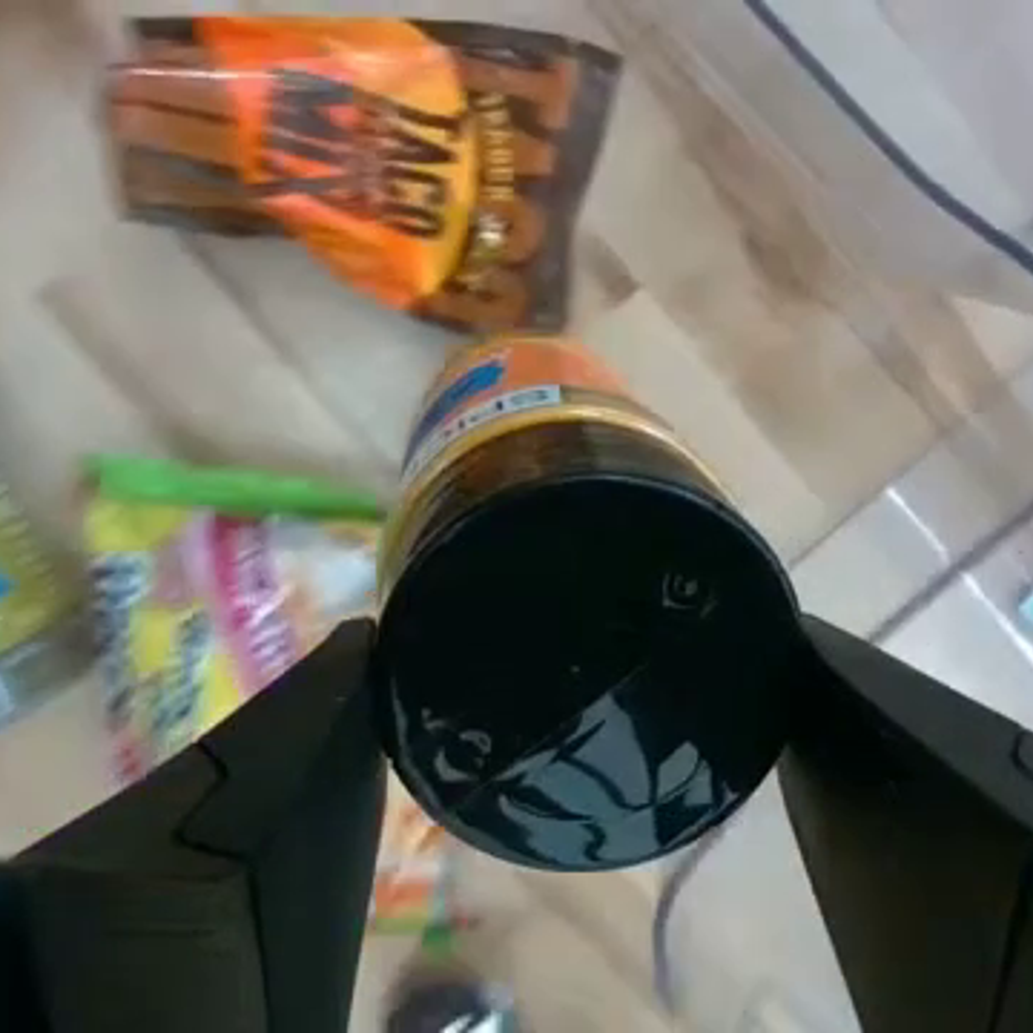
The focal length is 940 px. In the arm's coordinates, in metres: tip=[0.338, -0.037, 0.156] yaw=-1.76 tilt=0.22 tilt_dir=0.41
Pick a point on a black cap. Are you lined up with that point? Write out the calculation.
Black cap: pixel (586, 675)
Going straight down, the gripper lands at: (598, 673)
Error right in the picture ≈ -0.001 m
Error up in the picture ≈ 0.005 m
Picture right, in the arm's axes = (cos(yaw), sin(yaw)) = (cos(-1.76), sin(-1.76)) = (-0.188, -0.982)
Picture up, in the arm's axes = (-sin(yaw), cos(yaw)) = (0.982, -0.188)
Move = error right · picture right + error up · picture up = -0.001 · (-0.188, -0.982) + 0.005 · (0.982, -0.188) = (0.005, 0.000) m
Target = tip + move = (0.338, -0.037) + (0.005, 0.000) = (0.343, -0.037) m
Length of the move = √(0.005² + 0.000²) = 0.005 m
Lined up (within 0.02 m)? 0.005 < 0.02, so yes
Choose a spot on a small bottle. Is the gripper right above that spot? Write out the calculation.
Small bottle: pixel (529, 417)
Going straight down, the gripper lands at: (598, 673)
Error right in the picture ≈ -0.009 m
Error up in the picture ≈ 0.030 m
Picture right, in the arm's axes = (cos(yaw), sin(yaw)) = (cos(-1.76), sin(-1.76)) = (-0.188, -0.982)
Picture up, in the arm's axes = (-sin(yaw), cos(yaw)) = (0.982, -0.188)
Move = error right · picture right + error up · picture up = -0.009 · (-0.188, -0.982) + 0.030 · (0.982, -0.188) = (0.031, 0.003) m
Target = tip + move = (0.338, -0.037) + (0.031, 0.003) = (0.369, -0.034) m
Length of the move = √(0.031² + 0.003²) = 0.031 m
Lined up (within 0.02 m)? 0.031 ≥ 0.02, so no
